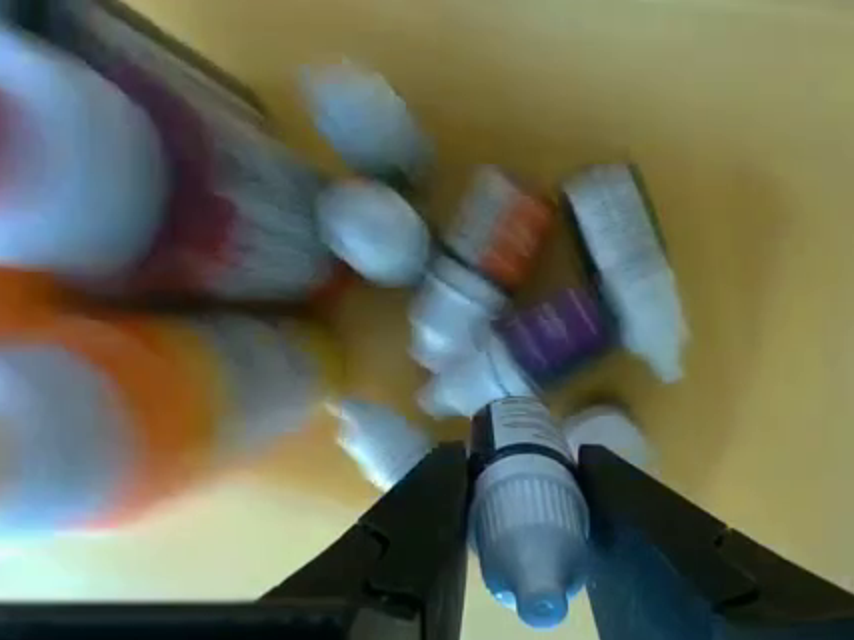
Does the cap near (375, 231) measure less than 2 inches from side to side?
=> yep
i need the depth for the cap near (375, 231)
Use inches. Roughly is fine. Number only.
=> 6
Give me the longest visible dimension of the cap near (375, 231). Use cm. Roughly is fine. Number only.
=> 3
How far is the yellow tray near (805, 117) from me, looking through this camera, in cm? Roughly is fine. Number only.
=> 15
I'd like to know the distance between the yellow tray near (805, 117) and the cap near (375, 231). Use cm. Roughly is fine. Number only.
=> 11
